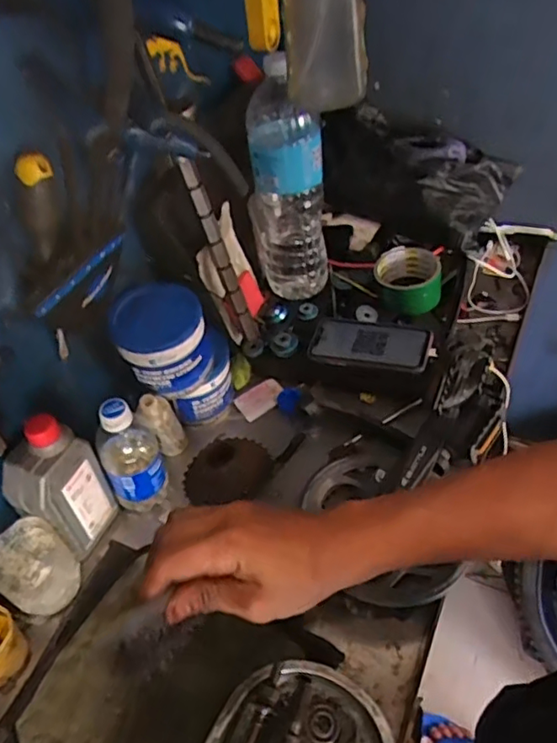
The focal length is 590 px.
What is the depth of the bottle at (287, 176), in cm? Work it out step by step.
Edge pixels: (279, 52), (292, 301)
Actual size across the view ≈ 32.0 cm
Size in pixels = √((292 - 279)² + (301 - 52)²) = 249 px
Distance = focal length × actual size / size in pixels = 590 × 32.0 / 249 = 75.8 cm
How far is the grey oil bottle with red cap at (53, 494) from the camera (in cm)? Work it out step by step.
Edge pixels: (13, 449), (111, 523)
Actual size across the view ≈ 12.8 cm
Size in pixels = √((111 - 13)² + (523 - 449)²) = 123 px
Distance = focal length × actual size / size in pixels = 590 × 12.8 / 123 = 61.4 cm
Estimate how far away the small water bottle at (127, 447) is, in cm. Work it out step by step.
Edge pixels: (106, 401), (153, 507)
Actual size across the view ≈ 12.9 cm
Size in pixels = √((153 - 106)² + (507 - 401)²) = 116 px
Distance = focal length × actual size / size in pixels = 590 × 12.9 / 116 = 65.6 cm
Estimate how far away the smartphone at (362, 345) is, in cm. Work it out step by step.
Edge pixels: (312, 339), (430, 352)
Actual size across the view ≈ 15.3 cm
Size in pixels = √((430 - 312)² + (352 - 339)²) = 119 px
Distance = focal length × actual size / size in pixels = 590 × 15.3 / 119 = 75.9 cm
